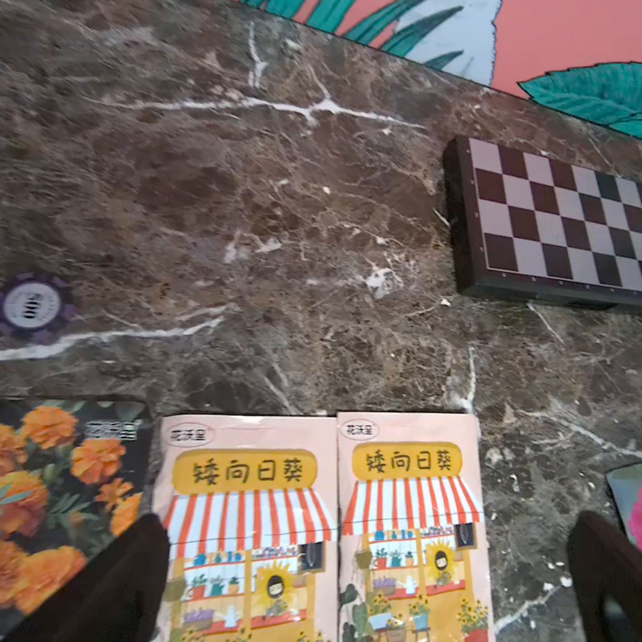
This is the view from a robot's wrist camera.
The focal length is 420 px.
Question: Does the purple poker chip located at (x=33, y=306) lie on the left-hand or right-hand side of the gripper? Format: JSON
Answer: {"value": "left"}

Question: Is the purple poker chip located at (x=33, y=306) beyond where the jaws end up after a 10 cm advance along their pointing direction? Format: JSON
Answer: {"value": true}

